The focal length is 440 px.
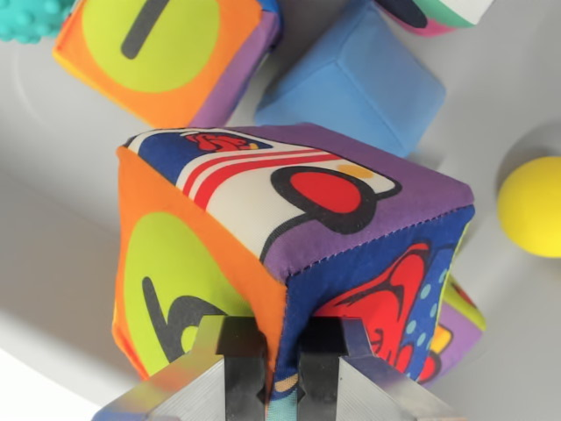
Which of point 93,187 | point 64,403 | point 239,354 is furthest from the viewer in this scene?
point 64,403

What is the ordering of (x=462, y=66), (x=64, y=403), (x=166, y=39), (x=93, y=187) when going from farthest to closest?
(x=64, y=403), (x=93, y=187), (x=462, y=66), (x=166, y=39)

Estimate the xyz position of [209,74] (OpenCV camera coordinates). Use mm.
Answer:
(-37, -64, 207)

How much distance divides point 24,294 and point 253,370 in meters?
0.175

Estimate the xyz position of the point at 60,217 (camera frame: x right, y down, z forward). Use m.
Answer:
(-0.148, 0.003, 0.290)

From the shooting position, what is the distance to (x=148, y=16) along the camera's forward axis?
0.655ft

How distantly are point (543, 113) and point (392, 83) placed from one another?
114 mm

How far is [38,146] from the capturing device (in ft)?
0.975

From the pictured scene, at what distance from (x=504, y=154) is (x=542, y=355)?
133mm

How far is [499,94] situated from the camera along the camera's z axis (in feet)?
0.928

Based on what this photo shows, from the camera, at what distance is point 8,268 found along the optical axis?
9.29 inches

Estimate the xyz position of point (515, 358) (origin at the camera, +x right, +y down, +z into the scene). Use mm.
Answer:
(153, 98, 300)

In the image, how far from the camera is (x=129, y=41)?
0.203m

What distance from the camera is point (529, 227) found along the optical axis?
0.260 meters

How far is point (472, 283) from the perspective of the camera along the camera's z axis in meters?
0.325

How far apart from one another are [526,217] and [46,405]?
39.0 cm

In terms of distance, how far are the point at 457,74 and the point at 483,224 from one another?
0.104m

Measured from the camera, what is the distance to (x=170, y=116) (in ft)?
0.704

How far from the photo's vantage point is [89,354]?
22.6 cm

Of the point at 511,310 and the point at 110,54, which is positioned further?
the point at 511,310

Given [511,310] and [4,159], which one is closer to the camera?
[4,159]

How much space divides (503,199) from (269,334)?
0.215m

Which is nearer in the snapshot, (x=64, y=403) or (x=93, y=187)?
(x=93, y=187)
